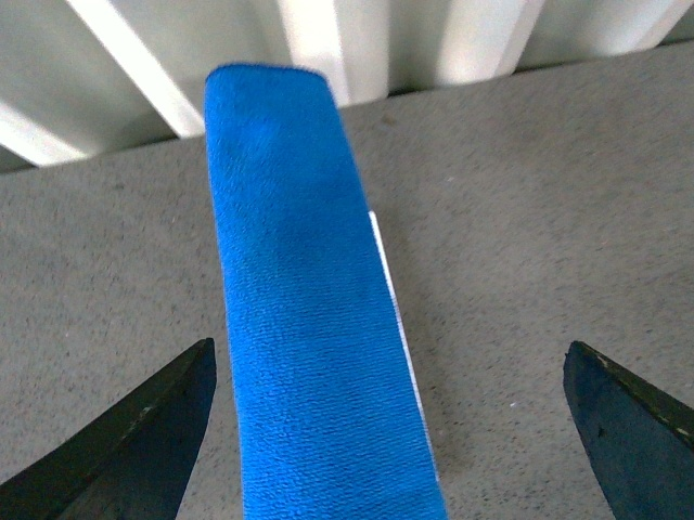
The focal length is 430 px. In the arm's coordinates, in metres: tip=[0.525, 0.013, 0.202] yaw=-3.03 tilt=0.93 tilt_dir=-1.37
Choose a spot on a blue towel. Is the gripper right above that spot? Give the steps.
Blue towel: at (333, 438)
Where the gripper would land: (389, 406)
Gap right in the image ≈ -0.026 m
Gap up in the image ≈ -0.015 m
Image right, in the arm's axes = (cos(yaw), sin(yaw)) = (cos(-3.03), sin(-3.03)) = (-0.994, -0.111)
Image up, in the arm's axes = (-sin(yaw), cos(yaw)) = (0.111, -0.994)
Move = gap right * image right + gap up * image up = -0.026 * (-0.994, -0.111) + (-0.015) * (0.111, -0.994) = (0.024, 0.018) m
Target = tip + move = (0.525, 0.013) + (0.024, 0.018) = (0.549, 0.031) m
Distance to move = sqrt(0.024^2 + 0.018^2) = 0.030 m
Lined up (within 0.02 m)? 0.030 >= 0.02, so no
